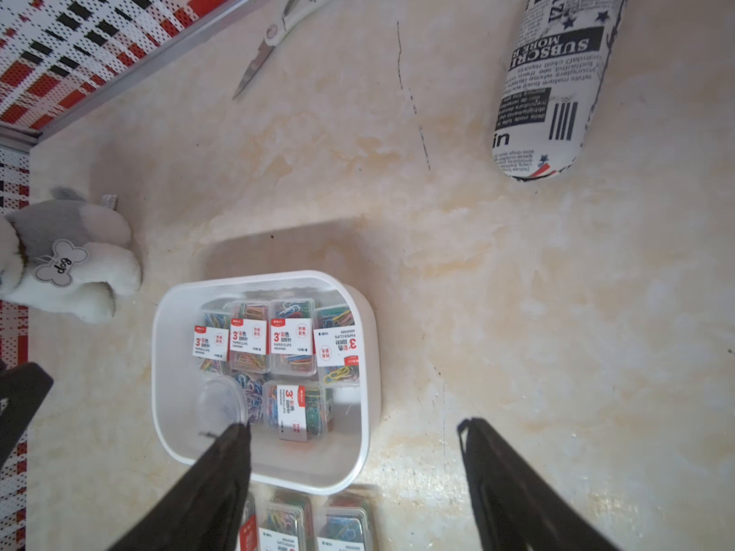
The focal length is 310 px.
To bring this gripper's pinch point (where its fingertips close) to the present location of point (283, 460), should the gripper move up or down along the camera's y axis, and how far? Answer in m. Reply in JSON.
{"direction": "down", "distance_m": 0.110}

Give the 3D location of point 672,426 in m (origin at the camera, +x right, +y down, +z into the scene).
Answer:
(0.206, 0.096, 0.221)

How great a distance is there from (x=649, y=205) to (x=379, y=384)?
24.2 centimetres

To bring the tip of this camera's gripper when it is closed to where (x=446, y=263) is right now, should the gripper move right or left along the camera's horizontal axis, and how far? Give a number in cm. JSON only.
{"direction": "right", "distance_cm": 7.4}

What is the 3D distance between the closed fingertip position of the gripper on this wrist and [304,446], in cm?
22.7

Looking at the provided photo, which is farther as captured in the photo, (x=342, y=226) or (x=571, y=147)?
(x=342, y=226)

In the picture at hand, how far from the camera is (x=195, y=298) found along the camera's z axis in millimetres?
328

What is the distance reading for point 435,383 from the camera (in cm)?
27.8

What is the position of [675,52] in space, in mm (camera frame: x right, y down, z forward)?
(218, -148, 227)

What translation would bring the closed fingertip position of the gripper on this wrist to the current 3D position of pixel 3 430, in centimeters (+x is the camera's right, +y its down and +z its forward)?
(-16.1, 1.6, 3.7)

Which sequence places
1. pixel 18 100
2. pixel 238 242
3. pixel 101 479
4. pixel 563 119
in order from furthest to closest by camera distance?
pixel 18 100 > pixel 101 479 > pixel 238 242 > pixel 563 119

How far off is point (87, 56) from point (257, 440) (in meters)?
0.615

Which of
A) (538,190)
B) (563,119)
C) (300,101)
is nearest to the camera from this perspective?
(563,119)

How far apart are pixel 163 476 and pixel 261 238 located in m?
0.327

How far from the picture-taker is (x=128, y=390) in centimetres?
43.4

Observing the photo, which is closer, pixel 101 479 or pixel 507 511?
pixel 507 511

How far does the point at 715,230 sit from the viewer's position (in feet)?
0.712

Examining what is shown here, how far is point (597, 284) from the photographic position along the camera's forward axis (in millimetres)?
239

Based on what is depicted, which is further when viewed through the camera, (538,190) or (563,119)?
(538,190)

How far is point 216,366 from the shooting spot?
0.345 meters

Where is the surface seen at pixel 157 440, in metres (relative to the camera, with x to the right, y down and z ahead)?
(-0.286, 0.209, 0.407)

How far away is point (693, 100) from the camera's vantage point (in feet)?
0.732

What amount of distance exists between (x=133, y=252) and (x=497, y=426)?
1.681 feet

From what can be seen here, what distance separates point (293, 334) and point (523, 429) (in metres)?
0.210

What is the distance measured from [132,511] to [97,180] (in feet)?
1.567

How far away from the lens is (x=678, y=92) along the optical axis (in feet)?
0.742

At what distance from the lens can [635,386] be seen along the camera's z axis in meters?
0.229
